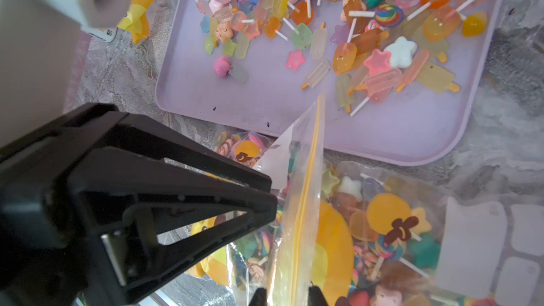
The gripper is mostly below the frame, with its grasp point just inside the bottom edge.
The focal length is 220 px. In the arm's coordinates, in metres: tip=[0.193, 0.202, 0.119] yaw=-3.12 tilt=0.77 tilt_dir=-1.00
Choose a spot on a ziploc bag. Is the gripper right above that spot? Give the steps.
Ziploc bag: pixel (464, 273)
Spot straight below the gripper: (325, 270)
Error right in the image ~ 0.078 m
Error up in the image ~ 0.005 m
Image right, in the arm's axes = (cos(yaw), sin(yaw)) = (cos(-3.12), sin(-3.12)) = (-1.000, -0.022)
Image up, in the arm's axes = (-sin(yaw), cos(yaw)) = (0.022, -1.000)
Move = error right * image right + error up * image up = 0.078 * (-1.000, -0.022) + 0.005 * (0.022, -1.000) = (-0.078, -0.007) m
New position = tip + move = (0.193, 0.202) + (-0.078, -0.007) = (0.115, 0.195) m
Length of the move = sqrt((-0.078)**2 + (-0.007)**2) = 0.078 m
Lined up (within 0.02 m)? 0.078 >= 0.02, so no
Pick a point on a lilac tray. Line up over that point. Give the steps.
Lilac tray: pixel (406, 130)
Spot straight below the gripper: (325, 270)
Error right in the image ~ 0.058 m
Error up in the image ~ 0.100 m
Image right, in the arm's axes = (cos(yaw), sin(yaw)) = (cos(-3.12), sin(-3.12)) = (-1.000, -0.022)
Image up, in the arm's axes = (-sin(yaw), cos(yaw)) = (0.022, -1.000)
Move = error right * image right + error up * image up = 0.058 * (-1.000, -0.022) + 0.100 * (0.022, -1.000) = (-0.056, -0.101) m
New position = tip + move = (0.193, 0.202) + (-0.056, -0.101) = (0.137, 0.101) m
Length of the move = sqrt((-0.056)**2 + (-0.101)**2) = 0.115 m
Lined up already (within 0.02 m)? 0.115 >= 0.02, so no
